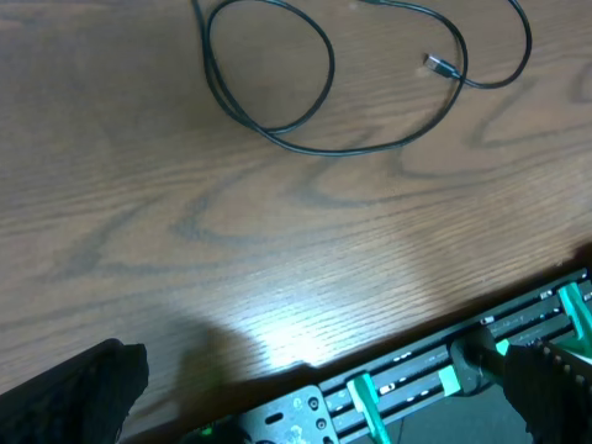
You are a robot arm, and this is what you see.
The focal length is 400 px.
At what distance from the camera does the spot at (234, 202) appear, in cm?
37.6 cm.
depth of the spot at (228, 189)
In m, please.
0.376 m.
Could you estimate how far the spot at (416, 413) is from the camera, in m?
0.375 m.
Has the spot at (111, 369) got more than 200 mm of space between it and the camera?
No.
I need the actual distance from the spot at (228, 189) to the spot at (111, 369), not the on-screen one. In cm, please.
30.0 cm.
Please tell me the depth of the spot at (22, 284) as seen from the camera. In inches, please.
13.9 in.
